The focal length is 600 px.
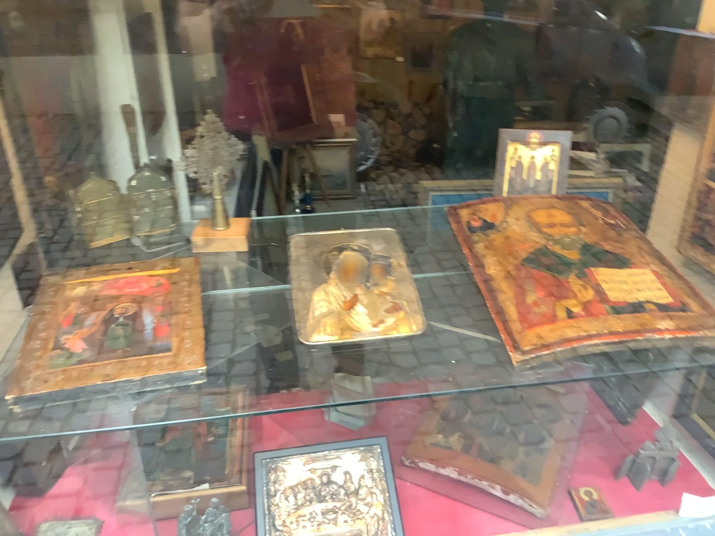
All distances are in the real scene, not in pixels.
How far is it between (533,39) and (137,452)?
90 cm

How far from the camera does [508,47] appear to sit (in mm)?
658

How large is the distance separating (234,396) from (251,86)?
46 cm

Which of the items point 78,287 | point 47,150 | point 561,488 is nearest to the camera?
point 47,150

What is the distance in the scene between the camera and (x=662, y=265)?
0.86m

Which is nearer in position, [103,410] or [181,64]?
[181,64]

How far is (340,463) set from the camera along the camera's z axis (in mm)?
1152

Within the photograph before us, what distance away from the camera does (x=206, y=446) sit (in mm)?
938

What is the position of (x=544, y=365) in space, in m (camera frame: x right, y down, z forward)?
(0.30, 0.15, 0.94)

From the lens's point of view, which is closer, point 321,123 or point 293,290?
point 321,123

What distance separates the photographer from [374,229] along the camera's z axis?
74cm

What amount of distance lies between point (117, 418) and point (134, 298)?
0.78 ft

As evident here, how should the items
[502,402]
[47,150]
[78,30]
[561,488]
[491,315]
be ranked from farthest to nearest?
[561,488]
[502,402]
[491,315]
[47,150]
[78,30]

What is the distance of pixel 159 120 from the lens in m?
0.64

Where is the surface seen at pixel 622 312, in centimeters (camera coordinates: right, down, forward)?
(44, 7, 97)

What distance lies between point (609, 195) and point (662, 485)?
28.9 inches

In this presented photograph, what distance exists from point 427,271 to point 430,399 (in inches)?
9.2

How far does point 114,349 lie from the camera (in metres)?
0.93

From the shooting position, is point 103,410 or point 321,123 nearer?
point 321,123

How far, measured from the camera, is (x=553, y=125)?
71cm

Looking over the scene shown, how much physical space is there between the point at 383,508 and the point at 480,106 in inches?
30.0

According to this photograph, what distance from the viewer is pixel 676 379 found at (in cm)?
132

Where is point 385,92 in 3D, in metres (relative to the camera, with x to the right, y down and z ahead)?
(0.04, -0.20, 0.66)
